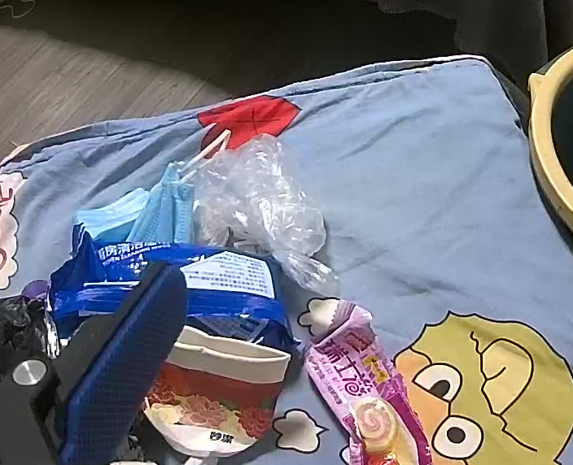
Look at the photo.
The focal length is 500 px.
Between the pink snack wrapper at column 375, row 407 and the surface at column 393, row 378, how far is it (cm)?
Roughly 2.0 cm.

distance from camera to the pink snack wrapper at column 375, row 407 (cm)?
Roughly 27.2 cm.

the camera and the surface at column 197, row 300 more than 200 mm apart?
Yes.

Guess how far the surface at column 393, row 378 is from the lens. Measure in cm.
Roughly 27.3 cm.

